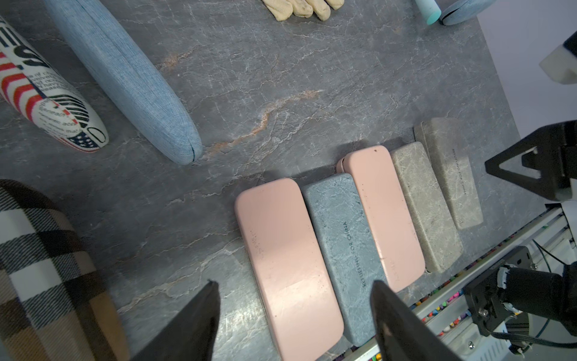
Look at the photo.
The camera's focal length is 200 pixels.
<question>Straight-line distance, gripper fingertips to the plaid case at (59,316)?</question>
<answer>Around 136 mm, I'd say.</answer>
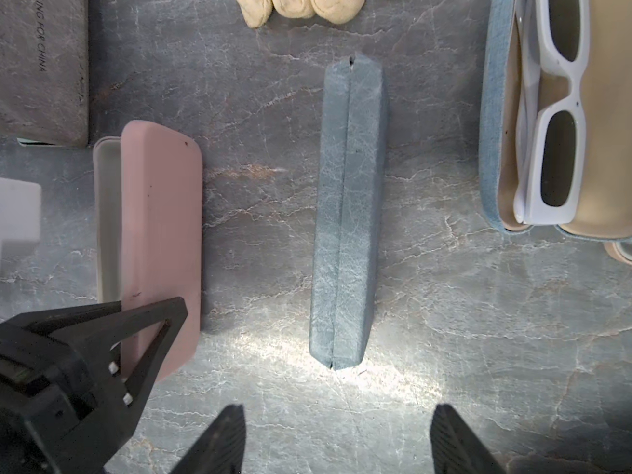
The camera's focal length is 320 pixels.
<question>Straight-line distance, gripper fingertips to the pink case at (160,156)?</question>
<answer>Around 191 mm, I'd say.</answer>
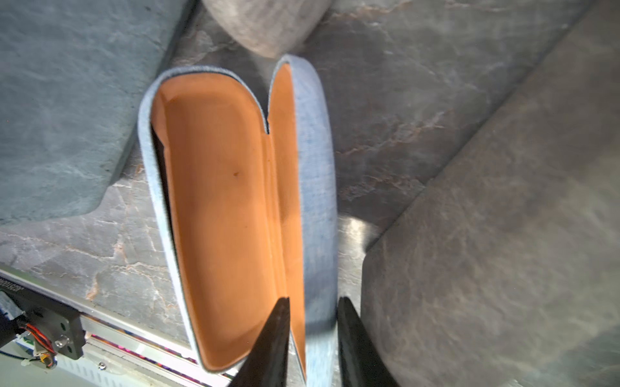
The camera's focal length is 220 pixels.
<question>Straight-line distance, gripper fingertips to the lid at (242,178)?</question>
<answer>Around 71 mm, I'd say.</answer>
